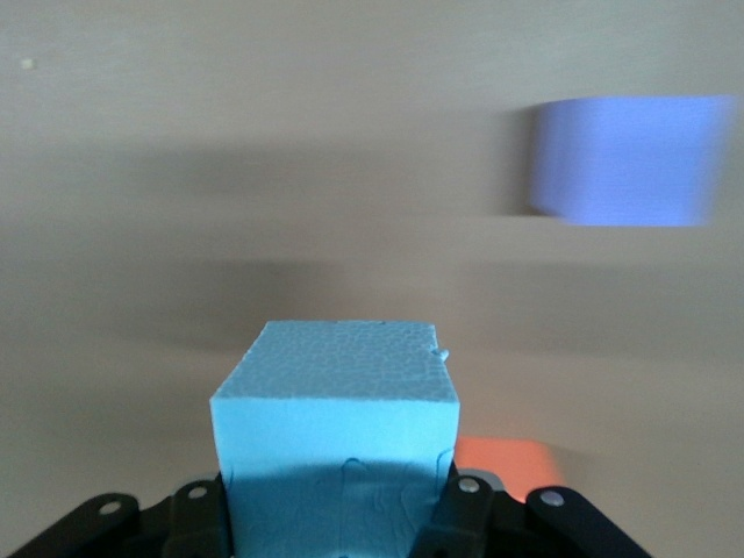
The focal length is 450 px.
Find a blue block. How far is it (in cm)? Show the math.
Location: (337, 413)
Edge pixels: (215, 439), (455, 439)
Size in pixels = 455 - 215 = 240 px
Physical size ≈ 6.0 cm
Distance from the camera = focal length × physical size / size in pixels = 450 × 6.0 / 240 = 11.2 cm
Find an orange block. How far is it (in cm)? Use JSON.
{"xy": [523, 464], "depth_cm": 31.9}
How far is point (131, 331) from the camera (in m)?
0.320
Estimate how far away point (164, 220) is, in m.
0.290
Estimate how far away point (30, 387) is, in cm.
34.1
